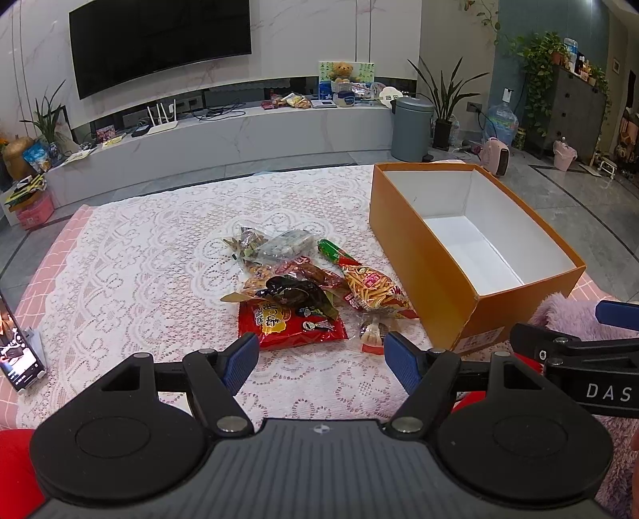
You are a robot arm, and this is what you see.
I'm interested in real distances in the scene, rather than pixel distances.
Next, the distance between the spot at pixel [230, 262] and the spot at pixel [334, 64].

1.8 metres

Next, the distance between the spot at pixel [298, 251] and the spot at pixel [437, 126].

2.0 metres

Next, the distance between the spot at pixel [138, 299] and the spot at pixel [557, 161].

3.0 metres

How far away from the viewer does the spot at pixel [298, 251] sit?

0.4 metres

